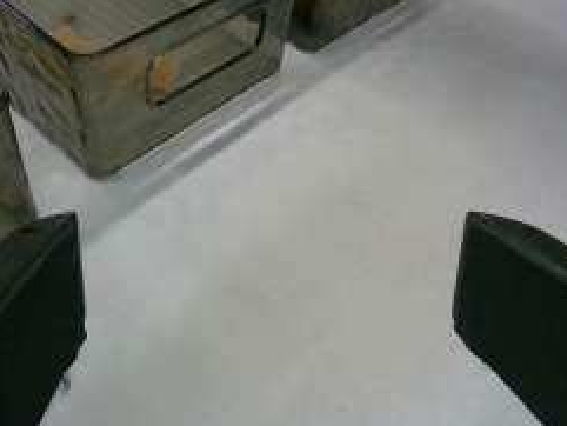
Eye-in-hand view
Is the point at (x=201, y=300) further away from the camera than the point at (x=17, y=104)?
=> No.
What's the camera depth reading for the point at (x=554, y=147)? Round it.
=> 33 centimeters.
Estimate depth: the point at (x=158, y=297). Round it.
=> 22 centimeters.
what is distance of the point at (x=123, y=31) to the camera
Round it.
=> 33 centimeters.
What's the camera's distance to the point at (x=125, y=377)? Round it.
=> 20 centimeters.
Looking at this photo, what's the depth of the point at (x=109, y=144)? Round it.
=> 24 centimeters.
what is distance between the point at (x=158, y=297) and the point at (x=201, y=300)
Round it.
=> 2 centimeters.
